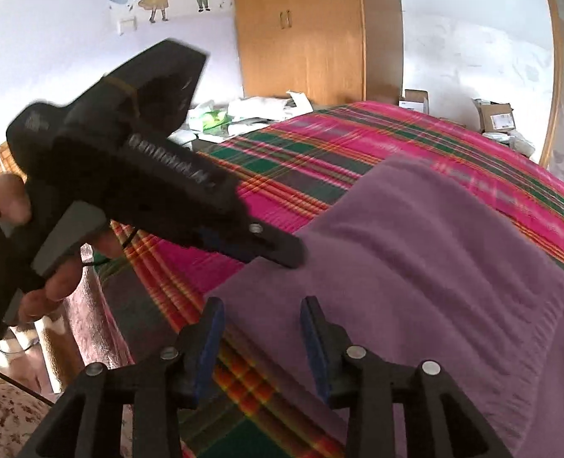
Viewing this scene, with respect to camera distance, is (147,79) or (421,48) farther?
(421,48)

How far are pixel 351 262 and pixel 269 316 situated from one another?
0.06 meters

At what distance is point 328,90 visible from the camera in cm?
108.2

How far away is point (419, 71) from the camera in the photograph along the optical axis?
1157 mm

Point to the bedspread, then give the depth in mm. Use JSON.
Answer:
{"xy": [307, 160], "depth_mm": 326}

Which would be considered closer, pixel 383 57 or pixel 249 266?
pixel 249 266

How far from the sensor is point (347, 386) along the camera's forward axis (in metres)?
0.07

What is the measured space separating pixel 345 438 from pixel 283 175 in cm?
26.6

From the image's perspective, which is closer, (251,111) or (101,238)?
(101,238)

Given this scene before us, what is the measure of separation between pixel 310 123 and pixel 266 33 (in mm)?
1079

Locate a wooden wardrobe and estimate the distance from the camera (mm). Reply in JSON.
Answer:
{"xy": [307, 27], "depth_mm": 931}

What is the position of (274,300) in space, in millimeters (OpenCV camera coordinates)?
(-4, 41, 142)

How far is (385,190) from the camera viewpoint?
18.8 cm

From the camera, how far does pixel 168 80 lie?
100 mm

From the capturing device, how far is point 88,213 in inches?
3.62

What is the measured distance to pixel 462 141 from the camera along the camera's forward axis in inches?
16.28

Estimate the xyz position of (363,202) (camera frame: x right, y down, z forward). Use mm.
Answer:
(62, -20, 188)

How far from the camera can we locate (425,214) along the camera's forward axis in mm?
167

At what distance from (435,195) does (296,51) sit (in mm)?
1230
